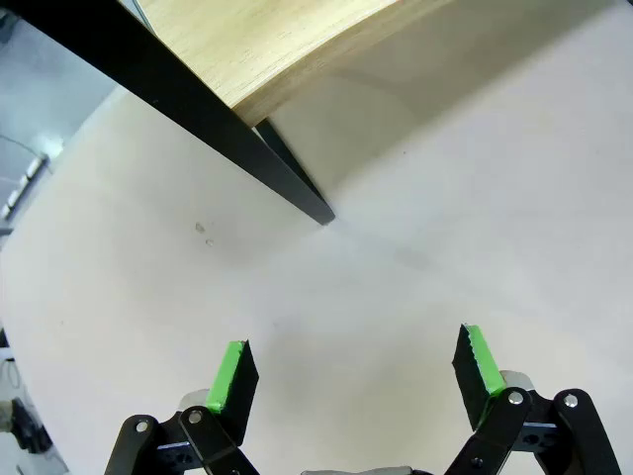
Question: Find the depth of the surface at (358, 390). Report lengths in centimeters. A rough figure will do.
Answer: 24

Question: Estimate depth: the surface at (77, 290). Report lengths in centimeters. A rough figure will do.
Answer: 29

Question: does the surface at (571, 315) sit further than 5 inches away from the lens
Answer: yes

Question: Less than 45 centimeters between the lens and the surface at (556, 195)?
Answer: yes

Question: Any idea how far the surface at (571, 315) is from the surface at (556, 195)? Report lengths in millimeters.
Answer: 89

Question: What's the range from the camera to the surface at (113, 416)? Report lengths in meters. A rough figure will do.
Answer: 0.27

